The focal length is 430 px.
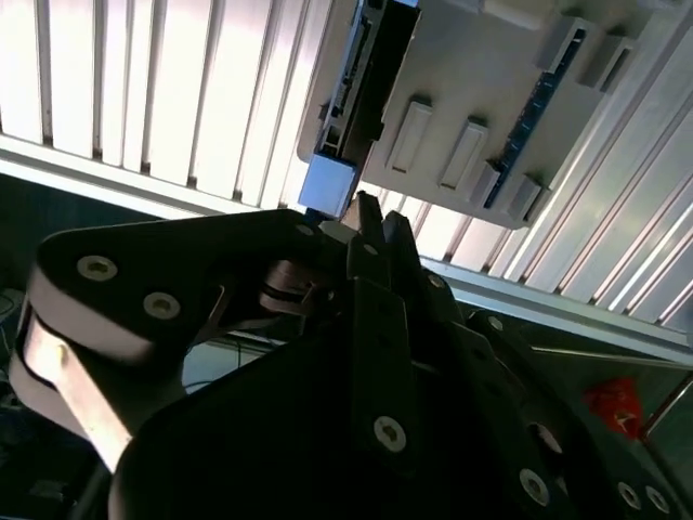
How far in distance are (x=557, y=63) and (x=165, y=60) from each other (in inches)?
10.98

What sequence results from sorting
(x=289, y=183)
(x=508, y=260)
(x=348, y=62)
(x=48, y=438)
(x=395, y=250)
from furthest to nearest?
(x=48, y=438) → (x=508, y=260) → (x=289, y=183) → (x=348, y=62) → (x=395, y=250)

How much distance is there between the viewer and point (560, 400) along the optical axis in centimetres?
10.2

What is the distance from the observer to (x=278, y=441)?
6.6cm

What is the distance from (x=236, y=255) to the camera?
99 mm

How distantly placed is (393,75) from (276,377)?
143 mm

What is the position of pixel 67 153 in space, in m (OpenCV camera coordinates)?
(-0.233, -0.087, 0.357)

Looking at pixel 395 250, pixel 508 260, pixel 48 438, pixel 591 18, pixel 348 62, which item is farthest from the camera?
pixel 48 438

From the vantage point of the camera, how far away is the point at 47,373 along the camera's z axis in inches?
3.20

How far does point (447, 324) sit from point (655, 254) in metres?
0.39

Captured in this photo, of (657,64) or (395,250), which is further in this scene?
(657,64)

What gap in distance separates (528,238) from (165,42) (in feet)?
1.11

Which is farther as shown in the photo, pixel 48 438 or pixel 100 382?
pixel 48 438

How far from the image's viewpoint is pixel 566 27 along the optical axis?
280 mm

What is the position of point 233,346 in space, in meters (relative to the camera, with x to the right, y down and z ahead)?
(-0.360, 0.288, 1.378)

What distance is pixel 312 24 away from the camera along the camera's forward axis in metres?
0.30

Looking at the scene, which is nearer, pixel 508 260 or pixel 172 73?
pixel 172 73

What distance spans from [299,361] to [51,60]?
0.36m

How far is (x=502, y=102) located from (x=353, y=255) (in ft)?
0.85

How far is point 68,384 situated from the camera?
76 millimetres

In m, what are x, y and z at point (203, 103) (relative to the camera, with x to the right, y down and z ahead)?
(-0.111, -0.119, 0.333)

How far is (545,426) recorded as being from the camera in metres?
0.10

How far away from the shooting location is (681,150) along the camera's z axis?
34.2 centimetres
